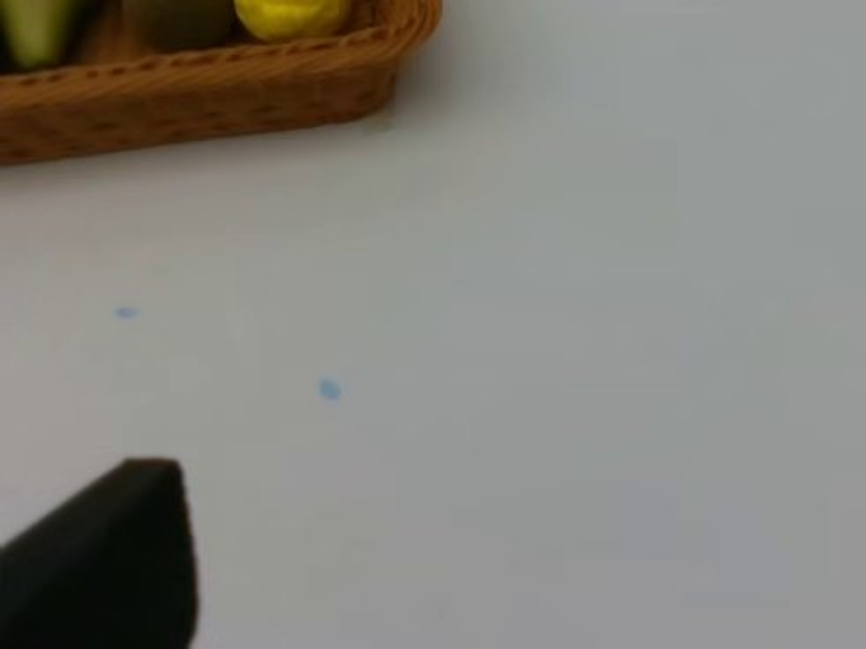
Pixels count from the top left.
how far forward along the gripper's axis is the tan basket at 214,83 relative to the finger tips
(Unit: cm) Round it. Leave out the unit.
37

How much lateral travel brings the tool tip in line with the tan basket at 214,83 in cm? Round it. Leave out the unit. Count right as positive.
-16

